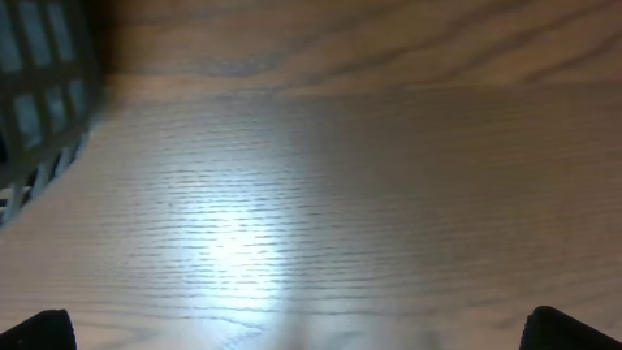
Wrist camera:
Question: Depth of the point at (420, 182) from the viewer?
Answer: about 10.8 inches

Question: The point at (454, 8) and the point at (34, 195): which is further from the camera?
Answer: the point at (454, 8)

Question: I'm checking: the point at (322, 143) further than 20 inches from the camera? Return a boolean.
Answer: false

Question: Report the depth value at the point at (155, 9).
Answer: about 9.6 inches

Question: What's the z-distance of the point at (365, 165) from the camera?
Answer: about 10.7 inches

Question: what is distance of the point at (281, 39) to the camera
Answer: about 9.7 inches

